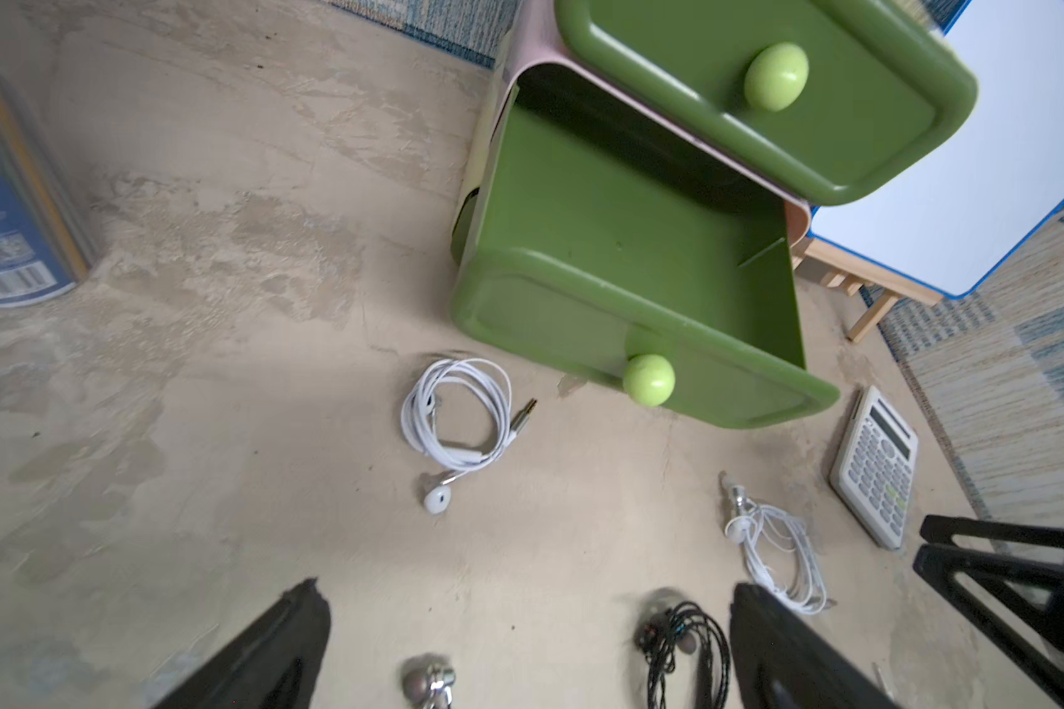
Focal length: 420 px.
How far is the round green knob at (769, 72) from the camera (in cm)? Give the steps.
Physical size ~ 2.4 cm
Edge pixels: (749, 66), (805, 85)
Size in the image = sqrt((805 - 749)**2 + (85 - 66)**2) = 59 px
Distance = focal length * physical size / size in the image = 420 * 2.4 / 59 = 17.1 cm
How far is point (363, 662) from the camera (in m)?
0.190
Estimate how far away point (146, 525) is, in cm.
17.8
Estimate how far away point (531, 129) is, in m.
0.262
